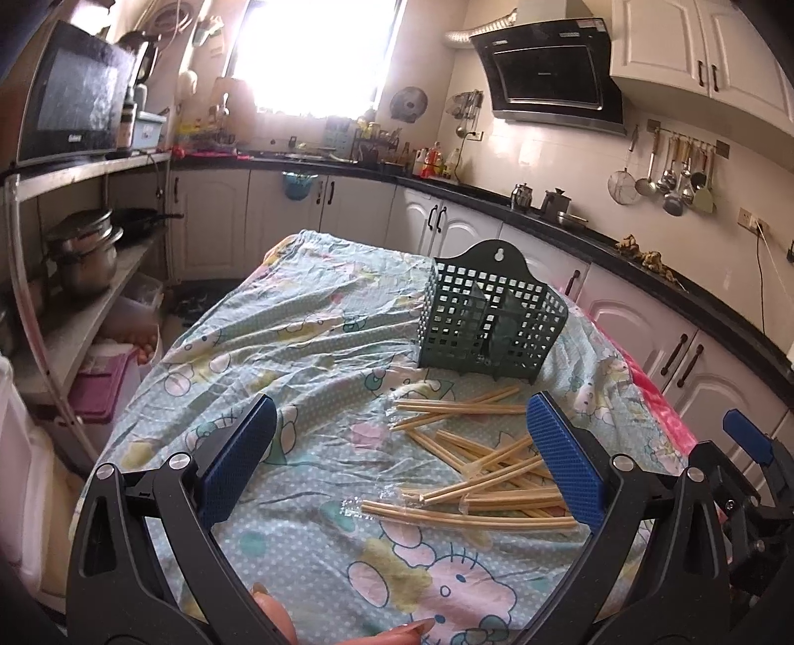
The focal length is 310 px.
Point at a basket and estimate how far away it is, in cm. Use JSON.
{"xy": [489, 319], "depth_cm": 36.0}
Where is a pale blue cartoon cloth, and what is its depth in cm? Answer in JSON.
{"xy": [318, 330], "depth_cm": 39.8}
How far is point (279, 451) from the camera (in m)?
0.23
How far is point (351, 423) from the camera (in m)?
0.27
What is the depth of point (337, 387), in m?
0.30
